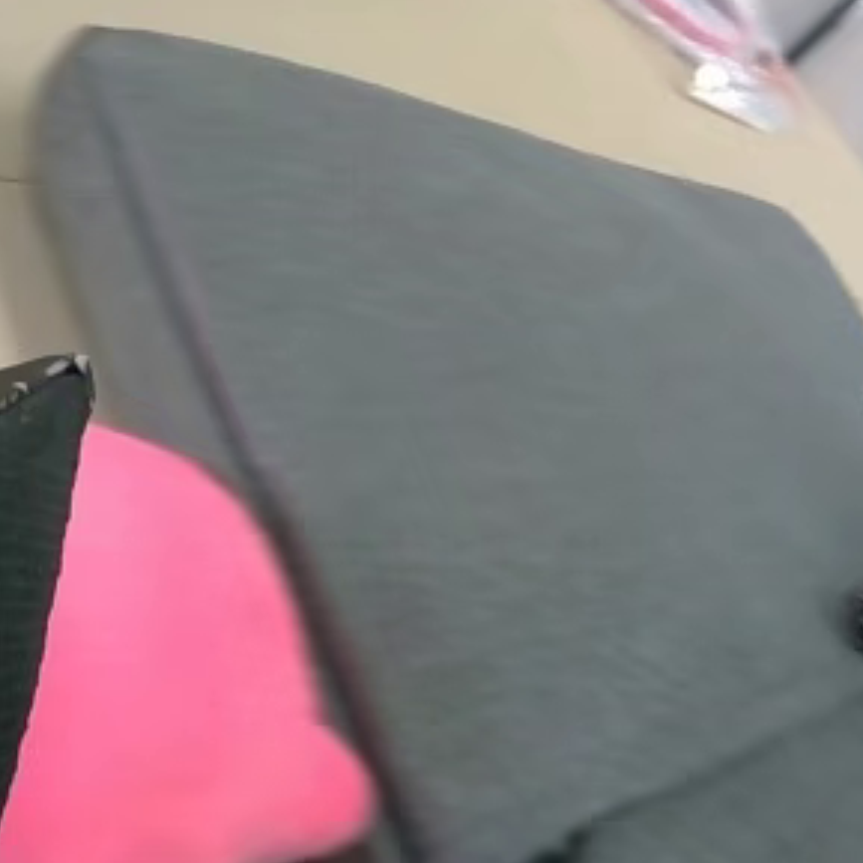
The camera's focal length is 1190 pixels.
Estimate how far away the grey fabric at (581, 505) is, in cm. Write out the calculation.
Real size: about 19.0 cm
Edge pixels: (297, 66), (741, 750)
Apparent size = sqrt((741 - 297)^2 + (750 - 66)^2) = 815 px
Depth = focal length * real size / apparent size = 1190 * 19.0 / 815 = 27.7 cm
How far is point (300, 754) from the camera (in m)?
0.17
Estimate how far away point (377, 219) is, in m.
0.28
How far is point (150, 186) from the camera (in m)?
0.24
